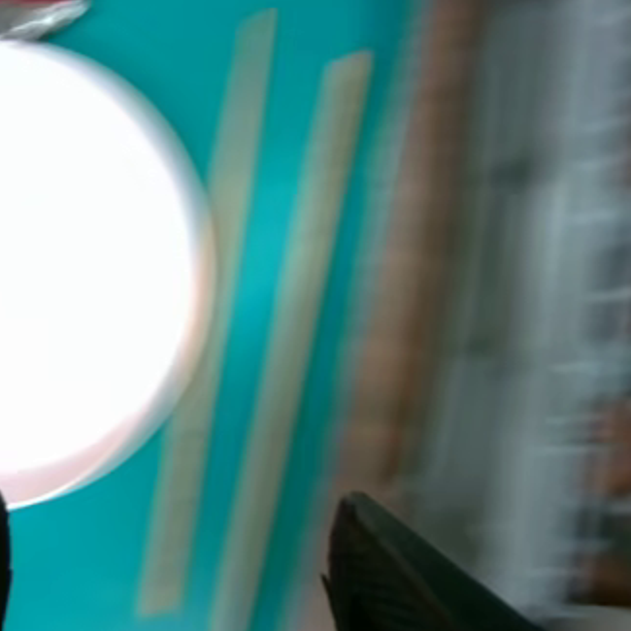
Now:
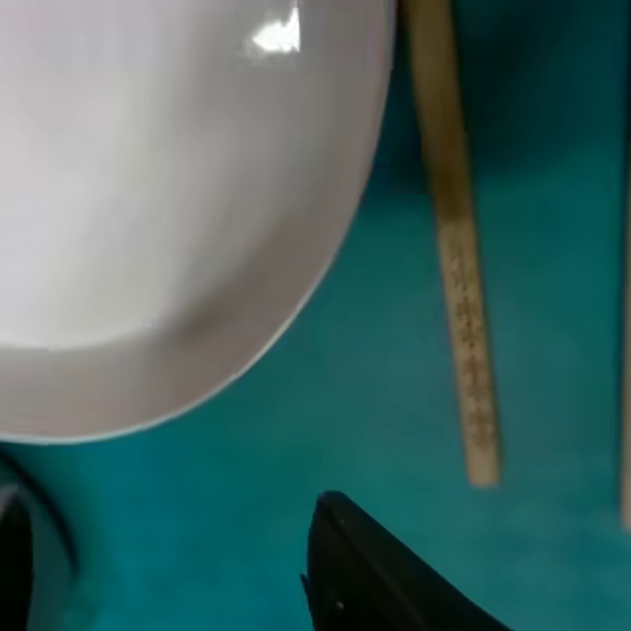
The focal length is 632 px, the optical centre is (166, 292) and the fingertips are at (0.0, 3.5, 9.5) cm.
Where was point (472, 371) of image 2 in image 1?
[167, 539]
